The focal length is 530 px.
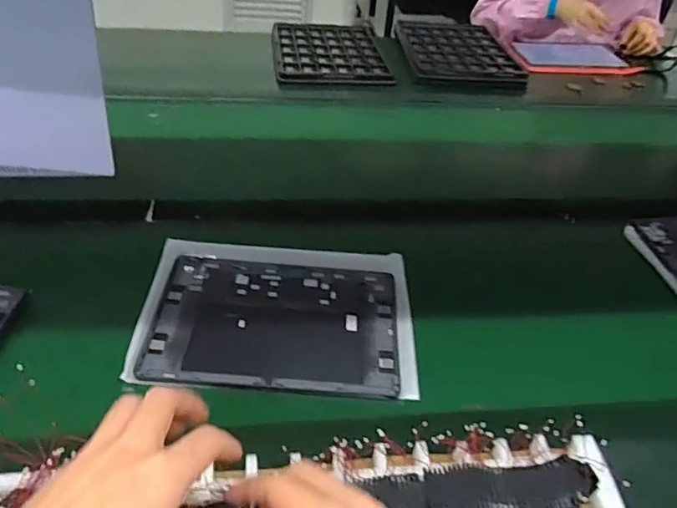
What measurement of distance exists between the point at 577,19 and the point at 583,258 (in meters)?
0.783

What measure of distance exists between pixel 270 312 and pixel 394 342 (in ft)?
0.447

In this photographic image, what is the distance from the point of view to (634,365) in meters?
0.578

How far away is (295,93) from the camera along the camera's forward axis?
100.7cm

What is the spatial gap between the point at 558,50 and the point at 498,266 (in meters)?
0.849

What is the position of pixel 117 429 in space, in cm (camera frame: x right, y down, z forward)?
(-12.1, 9.7, 29.4)

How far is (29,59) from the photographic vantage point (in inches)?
20.68

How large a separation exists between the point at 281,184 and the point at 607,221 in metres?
0.481

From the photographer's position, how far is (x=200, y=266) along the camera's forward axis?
0.613 meters

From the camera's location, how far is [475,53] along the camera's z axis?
1132 mm

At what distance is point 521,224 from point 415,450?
42.8 centimetres

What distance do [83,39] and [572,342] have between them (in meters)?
0.631

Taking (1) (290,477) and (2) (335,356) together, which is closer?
(1) (290,477)

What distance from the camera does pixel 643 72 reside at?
1150 millimetres

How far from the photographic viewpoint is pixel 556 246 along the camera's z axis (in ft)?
2.440

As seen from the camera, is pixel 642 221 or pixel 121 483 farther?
pixel 642 221

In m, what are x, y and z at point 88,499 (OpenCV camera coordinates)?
(-0.118, 0.115, 0.251)

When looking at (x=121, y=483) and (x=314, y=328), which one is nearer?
(x=121, y=483)

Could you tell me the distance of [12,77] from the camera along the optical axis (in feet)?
1.739

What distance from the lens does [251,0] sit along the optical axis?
2.401 metres

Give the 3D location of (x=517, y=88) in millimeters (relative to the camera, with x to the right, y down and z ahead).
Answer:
(354, -327, 1054)

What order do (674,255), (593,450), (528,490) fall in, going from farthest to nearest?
(674,255) → (593,450) → (528,490)

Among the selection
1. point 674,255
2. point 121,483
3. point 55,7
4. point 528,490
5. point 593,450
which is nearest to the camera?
point 121,483
